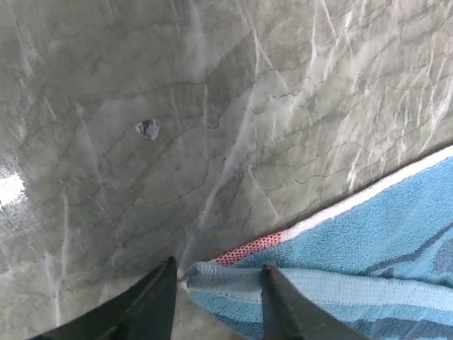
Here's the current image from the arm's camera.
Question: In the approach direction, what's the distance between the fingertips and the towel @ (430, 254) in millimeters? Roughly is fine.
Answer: 41 mm.

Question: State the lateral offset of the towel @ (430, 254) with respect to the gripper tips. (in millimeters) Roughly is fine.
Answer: Right 109 mm.

